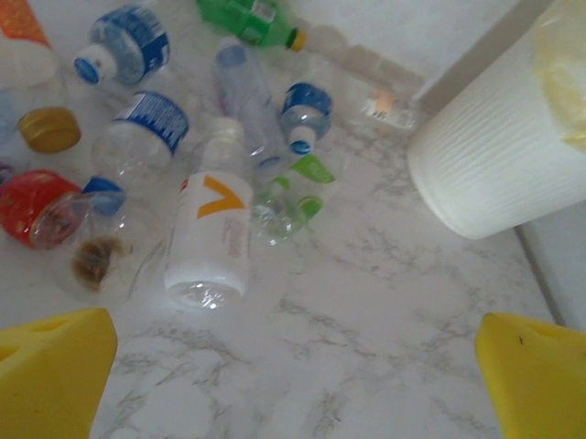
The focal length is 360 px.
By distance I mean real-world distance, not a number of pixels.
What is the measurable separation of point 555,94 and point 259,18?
1.226 ft

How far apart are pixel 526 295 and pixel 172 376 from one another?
1.993 ft

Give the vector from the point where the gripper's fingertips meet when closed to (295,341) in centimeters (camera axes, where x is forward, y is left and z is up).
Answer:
(25.0, -0.2, -9.0)

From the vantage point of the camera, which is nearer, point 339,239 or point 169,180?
point 169,180

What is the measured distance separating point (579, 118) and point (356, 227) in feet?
0.898

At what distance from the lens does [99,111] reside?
0.346 metres

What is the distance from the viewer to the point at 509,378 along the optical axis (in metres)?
0.082

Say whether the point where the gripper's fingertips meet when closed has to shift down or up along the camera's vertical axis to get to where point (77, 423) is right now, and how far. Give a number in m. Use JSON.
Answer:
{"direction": "down", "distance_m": 0.017}

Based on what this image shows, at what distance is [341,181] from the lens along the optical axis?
0.492 m

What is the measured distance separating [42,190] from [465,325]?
1.669 feet

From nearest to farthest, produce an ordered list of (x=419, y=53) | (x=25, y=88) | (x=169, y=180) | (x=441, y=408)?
(x=25, y=88) < (x=169, y=180) < (x=441, y=408) < (x=419, y=53)

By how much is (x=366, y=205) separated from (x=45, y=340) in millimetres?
453

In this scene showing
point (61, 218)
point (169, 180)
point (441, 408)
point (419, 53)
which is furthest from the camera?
point (419, 53)

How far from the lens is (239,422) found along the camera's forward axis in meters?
0.285

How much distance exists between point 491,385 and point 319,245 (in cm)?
32.8

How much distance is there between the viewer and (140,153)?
0.305 meters

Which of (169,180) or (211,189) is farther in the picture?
(169,180)

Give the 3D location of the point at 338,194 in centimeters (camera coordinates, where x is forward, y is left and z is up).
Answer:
(47.6, -6.2, 3.1)

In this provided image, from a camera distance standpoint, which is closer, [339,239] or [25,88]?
[25,88]

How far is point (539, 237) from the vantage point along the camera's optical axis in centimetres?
72.7

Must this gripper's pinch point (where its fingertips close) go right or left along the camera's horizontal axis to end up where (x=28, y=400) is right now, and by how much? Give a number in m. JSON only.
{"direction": "left", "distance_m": 0.050}

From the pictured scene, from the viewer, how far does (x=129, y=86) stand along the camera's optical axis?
1.226 feet

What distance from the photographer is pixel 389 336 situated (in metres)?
0.411

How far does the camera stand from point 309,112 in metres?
0.435

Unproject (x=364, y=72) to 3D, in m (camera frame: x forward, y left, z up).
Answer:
(0.667, -0.137, 0.272)

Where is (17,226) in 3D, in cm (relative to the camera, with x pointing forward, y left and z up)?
(23.4, 18.1, -0.6)

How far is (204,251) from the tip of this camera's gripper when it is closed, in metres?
0.183
